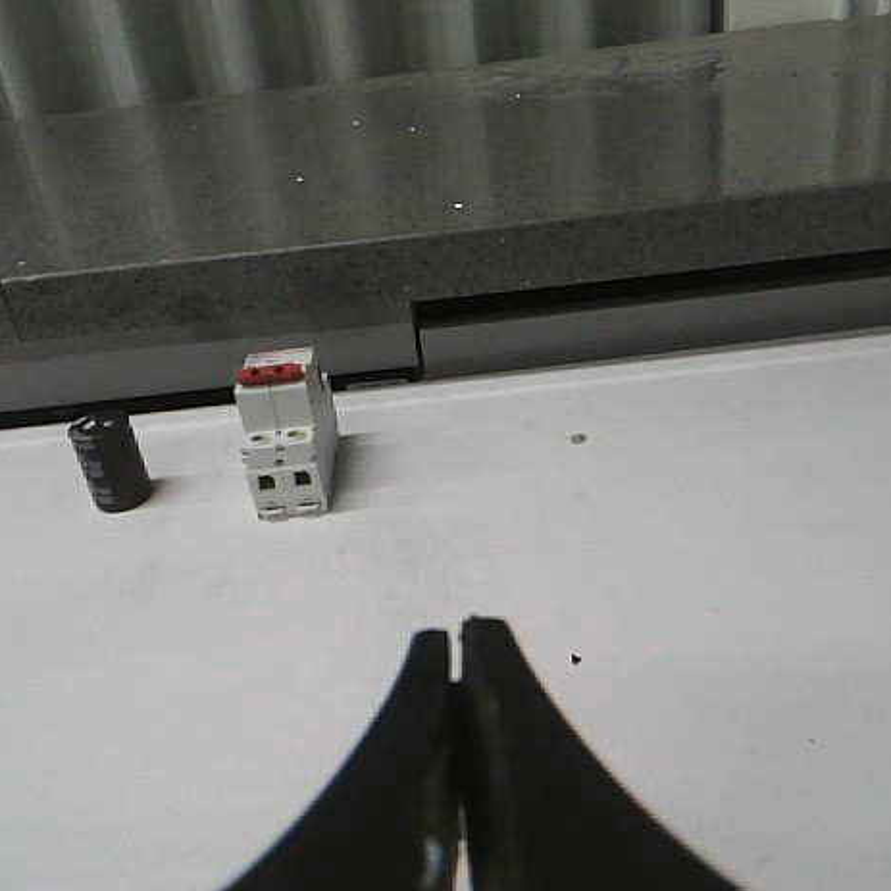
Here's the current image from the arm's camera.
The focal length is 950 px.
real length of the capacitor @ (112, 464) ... 5.2 cm
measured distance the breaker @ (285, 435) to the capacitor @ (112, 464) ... 9.5 cm
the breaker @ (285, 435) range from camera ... 45.4 cm
